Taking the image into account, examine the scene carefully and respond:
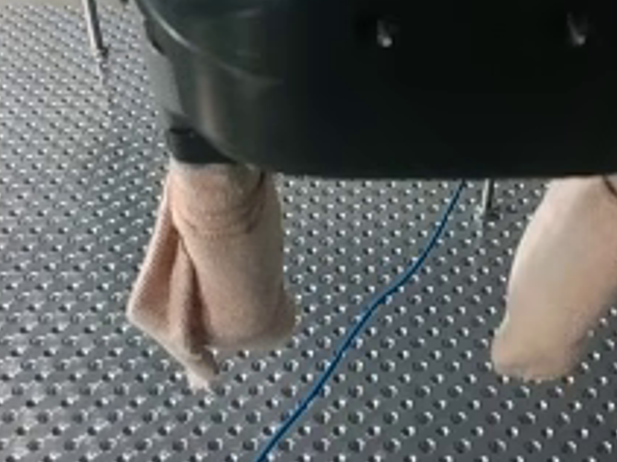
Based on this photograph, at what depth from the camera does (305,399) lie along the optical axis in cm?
49.6

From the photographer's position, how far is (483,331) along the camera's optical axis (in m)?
0.565

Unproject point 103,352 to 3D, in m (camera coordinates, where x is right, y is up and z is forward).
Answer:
(-0.127, -0.076, 0.558)

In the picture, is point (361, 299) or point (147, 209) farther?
point (147, 209)

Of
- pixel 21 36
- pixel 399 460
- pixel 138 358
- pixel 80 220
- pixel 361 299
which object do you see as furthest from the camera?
pixel 21 36

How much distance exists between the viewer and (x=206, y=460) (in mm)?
493

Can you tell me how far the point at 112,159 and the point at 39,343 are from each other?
8.03 inches

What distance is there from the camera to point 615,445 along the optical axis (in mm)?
493

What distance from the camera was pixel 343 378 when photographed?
53.7 cm

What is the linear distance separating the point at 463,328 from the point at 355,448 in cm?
11.8

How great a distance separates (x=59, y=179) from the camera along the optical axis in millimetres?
703

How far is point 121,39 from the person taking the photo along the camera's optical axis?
0.882 metres

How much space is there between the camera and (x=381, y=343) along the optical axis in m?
0.559

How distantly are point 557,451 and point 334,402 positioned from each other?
13.0 cm

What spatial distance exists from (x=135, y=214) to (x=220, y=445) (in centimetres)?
22.7

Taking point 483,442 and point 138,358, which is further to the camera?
point 138,358

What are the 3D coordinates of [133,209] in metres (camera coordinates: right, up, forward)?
(-0.131, 0.016, 0.673)

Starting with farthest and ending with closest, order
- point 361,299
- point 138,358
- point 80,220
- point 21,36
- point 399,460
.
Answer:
point 21,36
point 80,220
point 361,299
point 138,358
point 399,460

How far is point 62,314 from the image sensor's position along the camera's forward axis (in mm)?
586

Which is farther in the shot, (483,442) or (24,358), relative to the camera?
(24,358)

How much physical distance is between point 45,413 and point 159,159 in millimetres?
262

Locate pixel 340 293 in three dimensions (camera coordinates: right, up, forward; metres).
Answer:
(0.022, -0.042, 0.596)

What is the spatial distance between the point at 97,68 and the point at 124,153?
5.70 inches
